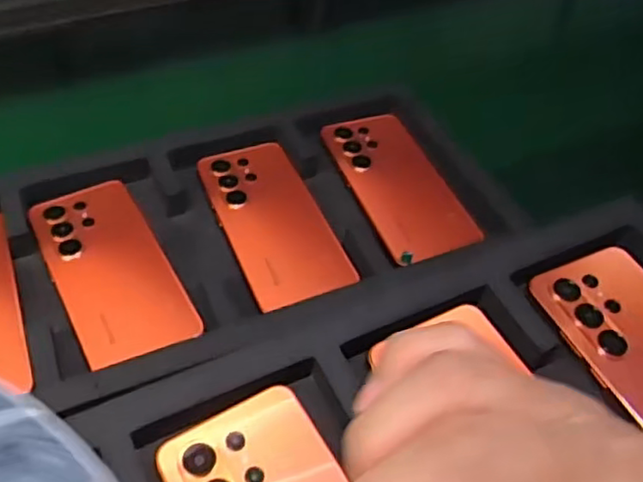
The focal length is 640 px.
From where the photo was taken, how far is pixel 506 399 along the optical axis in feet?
0.465

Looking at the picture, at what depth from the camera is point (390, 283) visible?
42.2 cm

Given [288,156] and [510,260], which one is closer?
[510,260]

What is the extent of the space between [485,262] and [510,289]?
2.3cm

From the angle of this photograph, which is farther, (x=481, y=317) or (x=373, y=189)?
(x=373, y=189)

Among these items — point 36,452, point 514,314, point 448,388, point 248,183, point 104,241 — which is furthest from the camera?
point 248,183

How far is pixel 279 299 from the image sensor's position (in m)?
0.451

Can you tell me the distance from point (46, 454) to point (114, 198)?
13.86 inches

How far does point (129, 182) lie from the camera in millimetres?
525

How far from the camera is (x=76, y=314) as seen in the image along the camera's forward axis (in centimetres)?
43.5

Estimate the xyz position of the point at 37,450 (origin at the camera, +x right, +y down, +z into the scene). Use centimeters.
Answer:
(-7.9, 5.8, 17.7)

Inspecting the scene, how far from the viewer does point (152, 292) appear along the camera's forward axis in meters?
0.449

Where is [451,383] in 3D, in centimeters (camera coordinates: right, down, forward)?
(2.8, 3.1, 14.1)

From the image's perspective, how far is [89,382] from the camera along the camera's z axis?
0.390 metres

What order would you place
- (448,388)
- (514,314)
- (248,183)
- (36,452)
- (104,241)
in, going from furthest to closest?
(248,183), (104,241), (514,314), (36,452), (448,388)

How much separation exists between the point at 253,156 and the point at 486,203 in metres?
0.195

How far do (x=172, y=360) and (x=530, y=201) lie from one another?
727mm

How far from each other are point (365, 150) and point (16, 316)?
12.16 inches

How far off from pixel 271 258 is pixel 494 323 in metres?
0.172

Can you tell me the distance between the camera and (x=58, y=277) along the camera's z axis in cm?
45.3

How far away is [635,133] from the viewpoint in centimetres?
74.7

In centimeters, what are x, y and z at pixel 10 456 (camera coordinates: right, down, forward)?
(-8.3, 5.8, 17.0)

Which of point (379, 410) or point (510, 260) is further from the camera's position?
point (510, 260)
